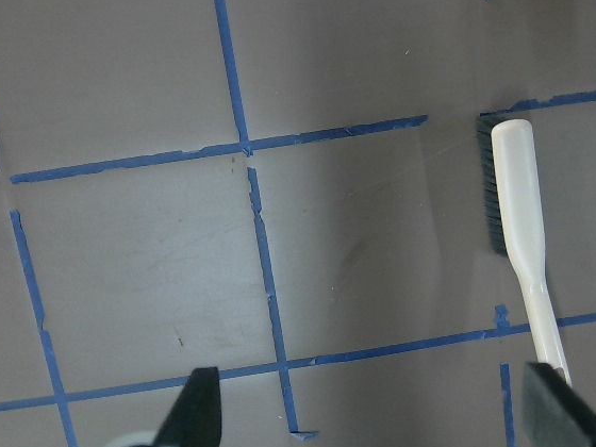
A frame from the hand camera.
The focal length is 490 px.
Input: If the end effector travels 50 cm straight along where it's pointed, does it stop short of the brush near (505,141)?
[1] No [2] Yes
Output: [1]
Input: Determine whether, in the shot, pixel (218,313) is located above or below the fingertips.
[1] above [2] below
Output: [1]
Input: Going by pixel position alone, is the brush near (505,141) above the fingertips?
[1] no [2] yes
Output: [2]
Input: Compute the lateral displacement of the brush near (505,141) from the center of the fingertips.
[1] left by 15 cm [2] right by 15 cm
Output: [2]
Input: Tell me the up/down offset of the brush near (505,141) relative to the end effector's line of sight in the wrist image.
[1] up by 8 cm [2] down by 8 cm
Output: [1]
